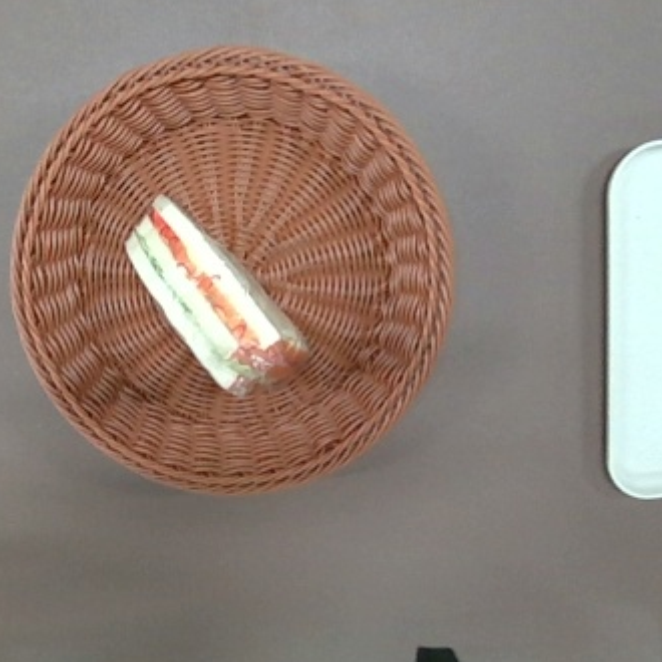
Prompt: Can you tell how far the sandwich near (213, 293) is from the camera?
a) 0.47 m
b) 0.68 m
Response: a

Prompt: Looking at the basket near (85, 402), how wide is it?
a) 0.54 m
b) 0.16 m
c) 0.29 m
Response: c

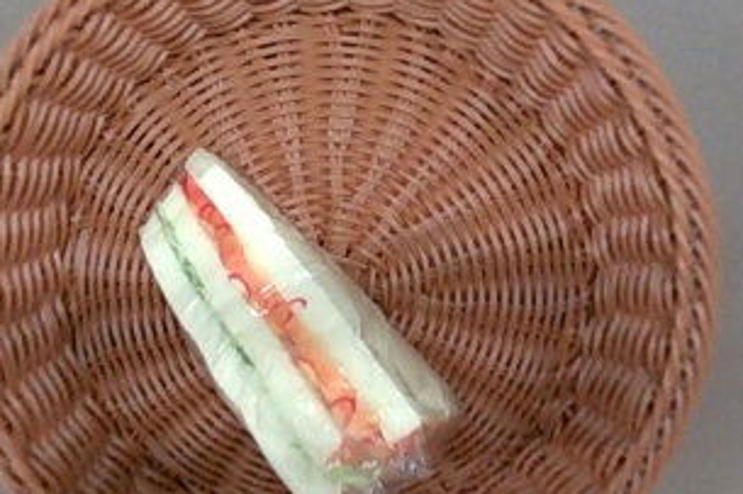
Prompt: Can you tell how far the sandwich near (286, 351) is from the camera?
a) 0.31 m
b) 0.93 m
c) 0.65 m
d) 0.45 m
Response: a

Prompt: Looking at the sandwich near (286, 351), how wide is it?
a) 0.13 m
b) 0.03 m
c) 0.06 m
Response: c

